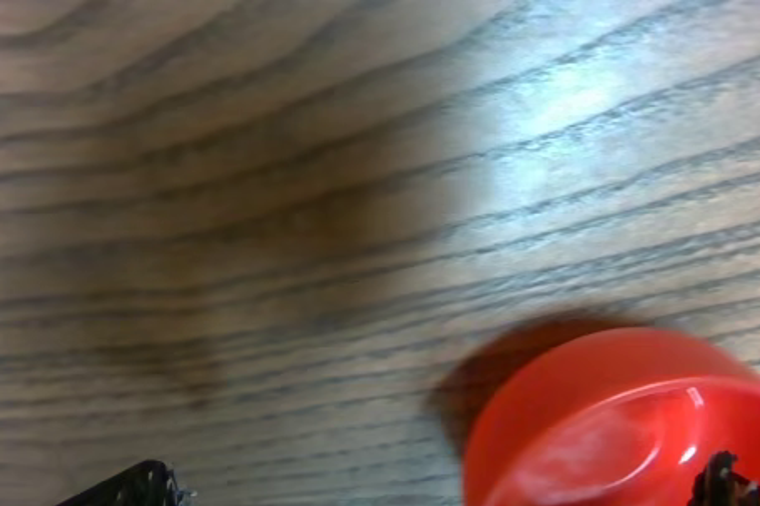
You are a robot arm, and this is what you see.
Find the distance between the red cup at (640,460) and the camera. Answer: 11.8 cm.
Horizontal alignment with the red cup at (640,460) requires moving which way, left or right? Answer: Right.
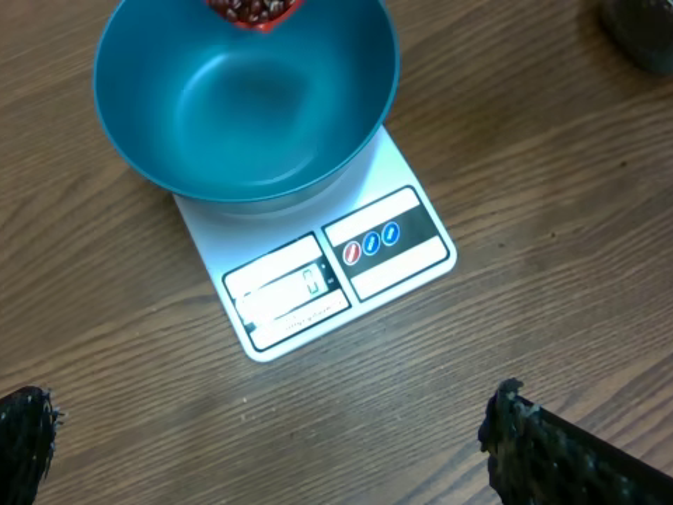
Find the distance between the white scale at (316,281) and the camera. Answer: 29.4 cm.
Horizontal alignment with the teal bowl at (244,111) requires moving which way, left or right? Answer: Left.
